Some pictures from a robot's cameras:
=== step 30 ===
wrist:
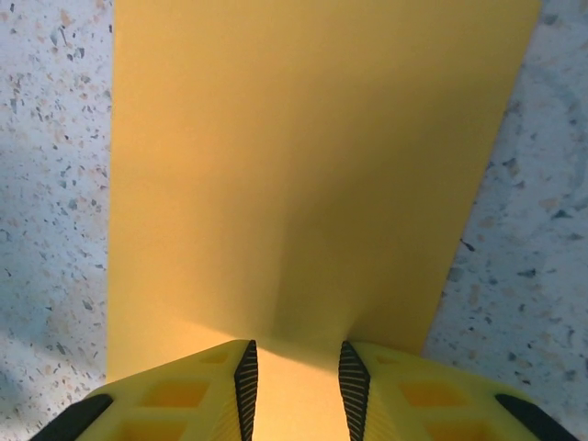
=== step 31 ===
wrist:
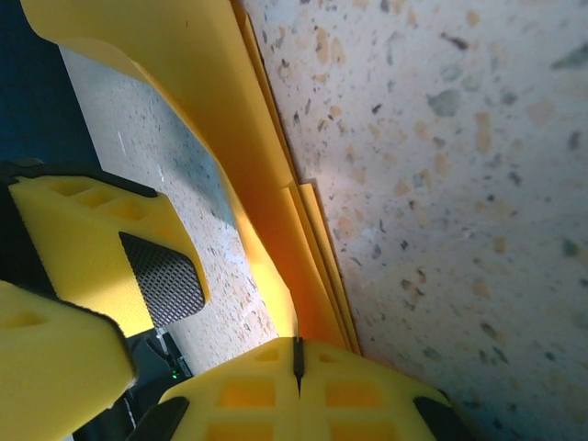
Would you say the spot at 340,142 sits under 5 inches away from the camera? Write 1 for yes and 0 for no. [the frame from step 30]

1

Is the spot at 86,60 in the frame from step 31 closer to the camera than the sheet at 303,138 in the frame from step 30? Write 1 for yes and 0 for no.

0

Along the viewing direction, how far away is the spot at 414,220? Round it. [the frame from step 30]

Around 3 inches

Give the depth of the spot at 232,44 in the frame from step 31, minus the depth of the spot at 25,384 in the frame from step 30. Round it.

-3 inches

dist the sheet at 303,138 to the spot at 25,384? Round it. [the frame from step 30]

Around 6 inches

